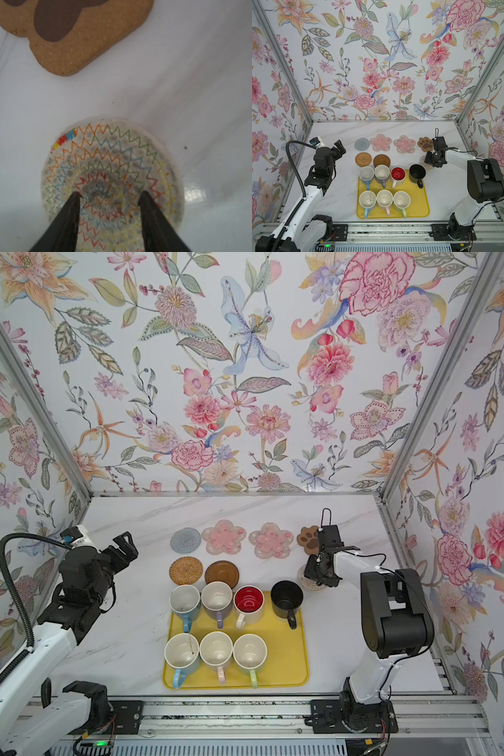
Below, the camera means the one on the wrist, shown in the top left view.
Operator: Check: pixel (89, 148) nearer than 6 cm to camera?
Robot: No.
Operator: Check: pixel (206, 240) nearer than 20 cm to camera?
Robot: Yes.
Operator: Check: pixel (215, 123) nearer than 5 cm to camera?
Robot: No.
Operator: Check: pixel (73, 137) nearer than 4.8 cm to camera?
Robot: No.
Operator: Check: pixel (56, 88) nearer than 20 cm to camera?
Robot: Yes.
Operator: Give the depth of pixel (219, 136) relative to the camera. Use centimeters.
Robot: 9.6 cm.
